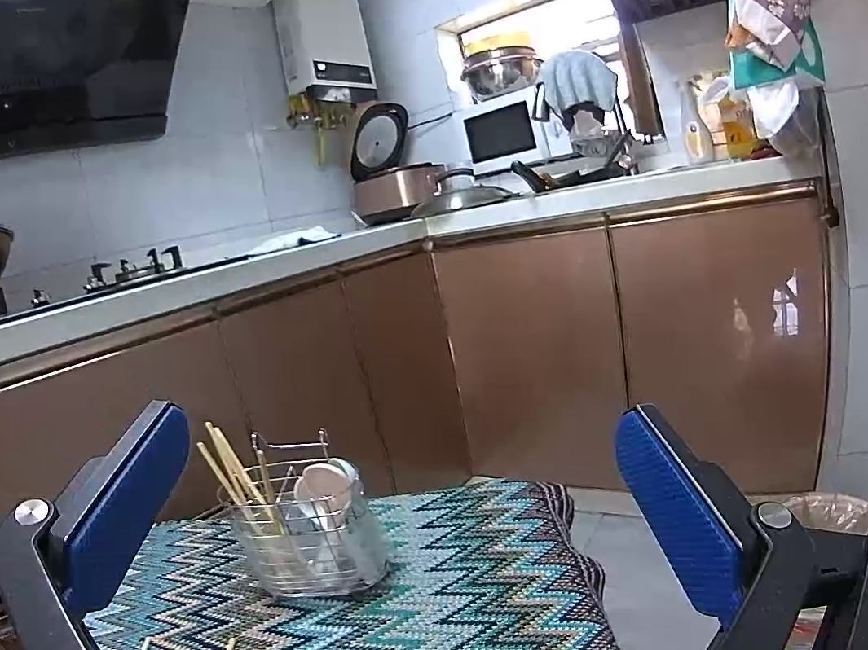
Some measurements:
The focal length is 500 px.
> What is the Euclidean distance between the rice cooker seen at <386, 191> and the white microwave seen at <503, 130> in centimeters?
Roughly 44cm
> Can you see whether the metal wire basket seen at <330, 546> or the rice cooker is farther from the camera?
The rice cooker
